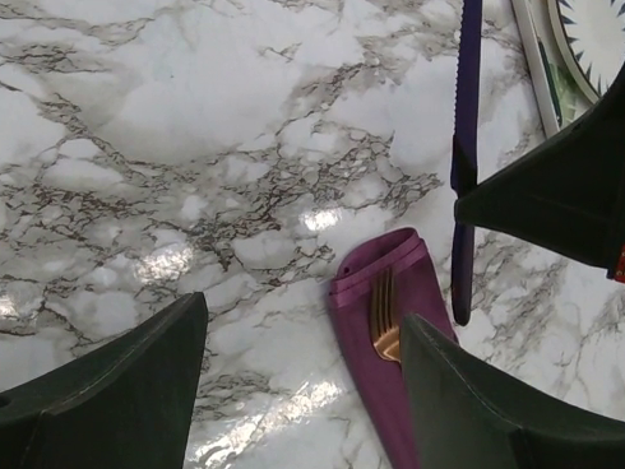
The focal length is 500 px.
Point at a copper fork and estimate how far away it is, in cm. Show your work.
Location: (384, 324)
Endpoints: (381, 272), (386, 360)
Size in pixels = √((386 − 381)² + (360 − 272)²) = 88 px
Physical size ≈ 5.6 cm
Depth = focal length × physical size / size in pixels = 500 × 5.6 / 88 = 31.8 cm
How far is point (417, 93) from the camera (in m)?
0.382
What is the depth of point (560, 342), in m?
0.446
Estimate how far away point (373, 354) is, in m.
0.313
